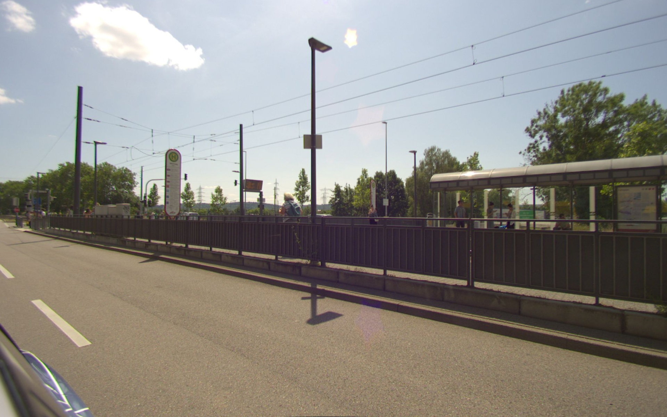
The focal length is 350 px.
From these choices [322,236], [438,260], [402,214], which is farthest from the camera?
[402,214]

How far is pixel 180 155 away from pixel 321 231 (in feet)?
24.9

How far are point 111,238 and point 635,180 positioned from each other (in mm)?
21243

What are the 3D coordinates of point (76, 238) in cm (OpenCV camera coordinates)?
(-1332, 163, 1838)

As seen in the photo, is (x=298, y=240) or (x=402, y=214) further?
(x=402, y=214)

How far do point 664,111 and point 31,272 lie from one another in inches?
2085

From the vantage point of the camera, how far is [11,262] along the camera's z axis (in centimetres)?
1095

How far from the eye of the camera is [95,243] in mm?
15902

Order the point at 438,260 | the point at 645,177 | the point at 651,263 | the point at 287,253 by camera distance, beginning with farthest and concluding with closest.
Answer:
the point at 645,177
the point at 287,253
the point at 438,260
the point at 651,263

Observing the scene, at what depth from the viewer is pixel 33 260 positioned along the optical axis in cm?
1124

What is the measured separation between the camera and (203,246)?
389 inches

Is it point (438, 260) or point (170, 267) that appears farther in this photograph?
point (170, 267)

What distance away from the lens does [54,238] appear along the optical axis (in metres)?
19.6

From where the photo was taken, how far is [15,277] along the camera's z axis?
830 centimetres

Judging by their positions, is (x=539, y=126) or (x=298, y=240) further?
(x=539, y=126)

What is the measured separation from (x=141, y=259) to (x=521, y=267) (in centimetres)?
1074

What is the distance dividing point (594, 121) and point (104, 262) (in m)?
54.6

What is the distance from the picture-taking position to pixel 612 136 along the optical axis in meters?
36.4

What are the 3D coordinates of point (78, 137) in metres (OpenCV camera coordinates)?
(-15.20, -4.15, 21.08)

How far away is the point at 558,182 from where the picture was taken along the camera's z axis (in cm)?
1343

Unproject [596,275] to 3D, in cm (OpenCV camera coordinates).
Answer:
(303, 75, 391)

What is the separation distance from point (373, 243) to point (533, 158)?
44.4 m

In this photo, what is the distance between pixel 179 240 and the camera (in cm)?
1081
